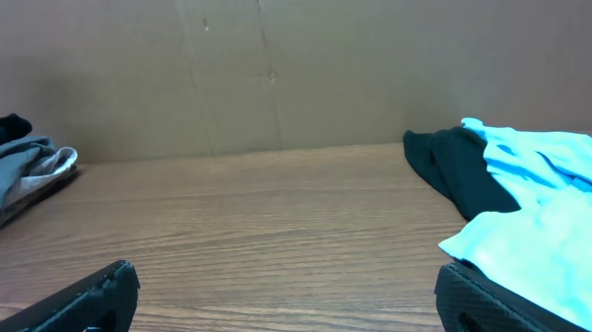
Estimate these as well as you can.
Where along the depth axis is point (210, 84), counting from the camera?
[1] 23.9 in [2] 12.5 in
[1]
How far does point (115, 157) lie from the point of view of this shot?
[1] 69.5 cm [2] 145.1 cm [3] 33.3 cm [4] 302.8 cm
[1]
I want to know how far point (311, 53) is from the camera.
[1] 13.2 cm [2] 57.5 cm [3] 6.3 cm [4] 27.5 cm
[2]
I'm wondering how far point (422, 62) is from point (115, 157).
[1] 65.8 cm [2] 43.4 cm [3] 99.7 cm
[1]
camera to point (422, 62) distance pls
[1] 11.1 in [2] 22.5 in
[2]
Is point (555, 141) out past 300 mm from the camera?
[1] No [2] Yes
[2]
